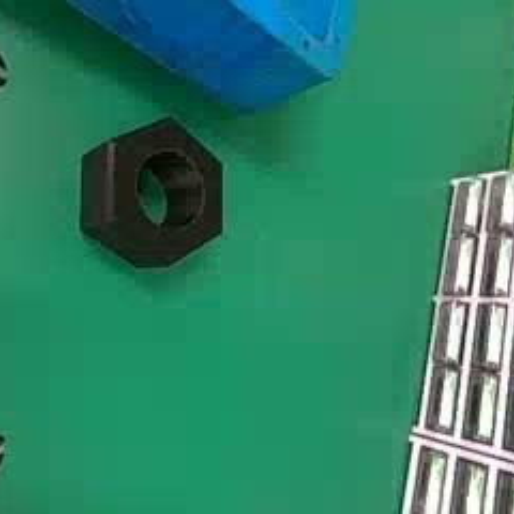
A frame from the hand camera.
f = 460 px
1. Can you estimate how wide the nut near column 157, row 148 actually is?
Probably around 92 millimeters.
